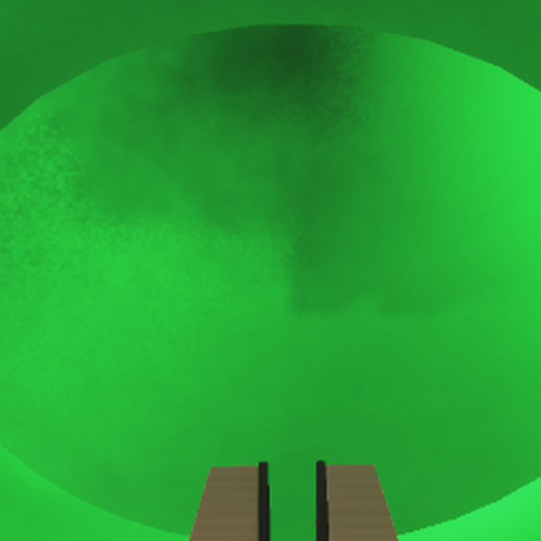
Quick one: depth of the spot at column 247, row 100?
4.3 inches
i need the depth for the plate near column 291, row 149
4.5 inches
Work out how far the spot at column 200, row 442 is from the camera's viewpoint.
6.1 inches
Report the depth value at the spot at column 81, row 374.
5.7 inches
